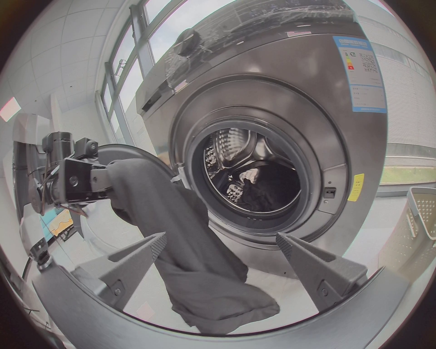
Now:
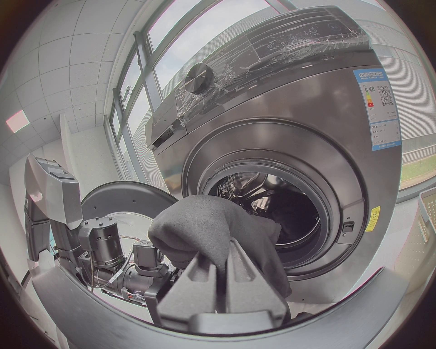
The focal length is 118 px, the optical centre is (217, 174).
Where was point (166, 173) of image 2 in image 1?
[154, 138]
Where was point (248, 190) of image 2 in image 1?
[236, 161]
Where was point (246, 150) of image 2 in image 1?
[228, 107]
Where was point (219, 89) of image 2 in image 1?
[203, 50]
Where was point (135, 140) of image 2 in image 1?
[128, 116]
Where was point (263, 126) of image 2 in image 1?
[244, 82]
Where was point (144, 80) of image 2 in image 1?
[137, 52]
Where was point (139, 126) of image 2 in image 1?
[132, 102]
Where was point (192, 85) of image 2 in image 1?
[180, 47]
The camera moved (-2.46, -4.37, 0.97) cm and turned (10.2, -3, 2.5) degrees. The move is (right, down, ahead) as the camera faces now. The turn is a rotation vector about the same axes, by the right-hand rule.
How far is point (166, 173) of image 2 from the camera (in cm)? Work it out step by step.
Same point in image 1: (154, 138)
Lens distortion: too large to triangulate
Depth by eye ≈ 37.4 cm
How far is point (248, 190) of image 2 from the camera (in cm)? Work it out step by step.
Same point in image 1: (236, 161)
Lens distortion: small
Corrected for the turn = (236, 161) rotated by (-10.2, 3, -2.5) degrees = (242, 181)
Parallax in y = 181 - 190 = -9 px, too small to triangulate
Depth by eye ≈ 57.4 cm
